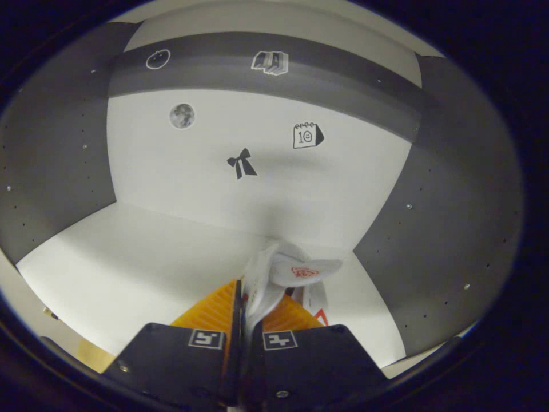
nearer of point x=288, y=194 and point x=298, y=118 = Point x=298, y=118
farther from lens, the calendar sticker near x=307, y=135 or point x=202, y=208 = Point x=202, y=208
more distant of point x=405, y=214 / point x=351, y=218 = Point x=351, y=218
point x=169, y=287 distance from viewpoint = 0.162 meters
